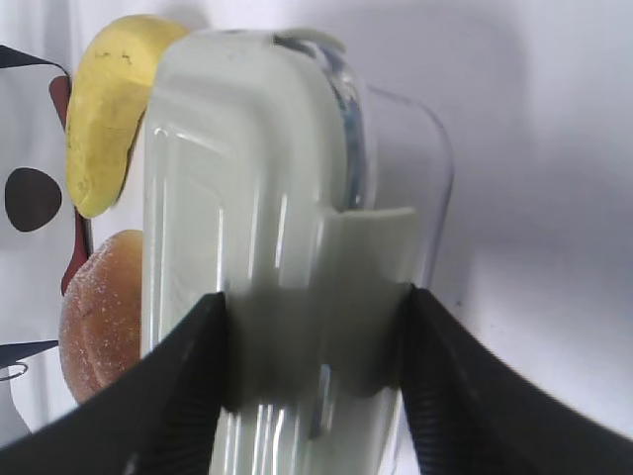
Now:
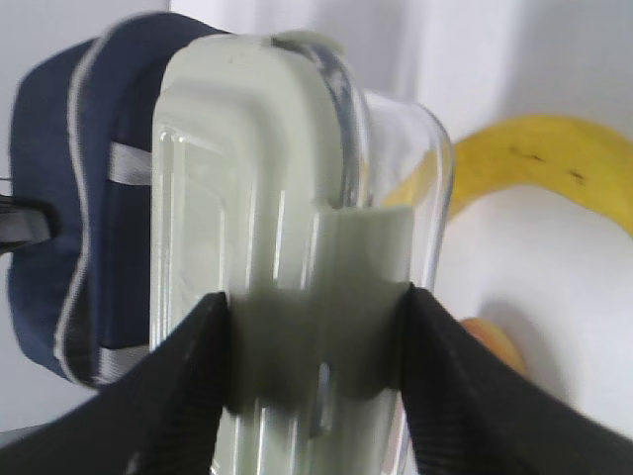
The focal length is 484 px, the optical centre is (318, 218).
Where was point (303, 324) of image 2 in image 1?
moved
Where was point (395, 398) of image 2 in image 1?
moved
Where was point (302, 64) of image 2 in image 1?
moved
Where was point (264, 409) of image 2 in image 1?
moved
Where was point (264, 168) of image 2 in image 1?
moved
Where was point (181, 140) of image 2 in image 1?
moved
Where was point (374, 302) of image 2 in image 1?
moved
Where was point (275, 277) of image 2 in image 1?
moved
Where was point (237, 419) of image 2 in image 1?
moved
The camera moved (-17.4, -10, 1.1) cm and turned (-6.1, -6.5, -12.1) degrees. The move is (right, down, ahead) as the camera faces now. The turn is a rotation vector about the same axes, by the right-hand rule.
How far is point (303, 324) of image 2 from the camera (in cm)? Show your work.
Match in image 1: it moved, so can't triangulate
Depth by eye ≈ 10.3 cm
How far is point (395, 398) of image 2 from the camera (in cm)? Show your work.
Match in image 1: it moved, so can't triangulate
Depth by eye ≈ 11.7 cm
